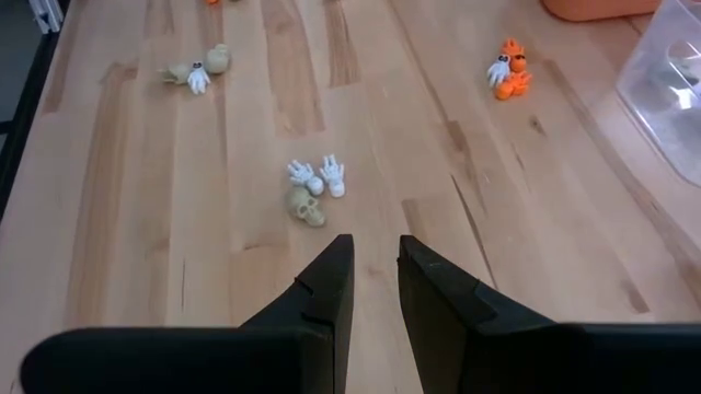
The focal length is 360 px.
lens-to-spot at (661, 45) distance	25 centimetres
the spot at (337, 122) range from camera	31 centimetres
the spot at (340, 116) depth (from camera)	31 centimetres
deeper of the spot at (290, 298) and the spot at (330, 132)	the spot at (330, 132)
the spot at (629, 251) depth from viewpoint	24 centimetres
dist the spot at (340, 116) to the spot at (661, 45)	24 centimetres
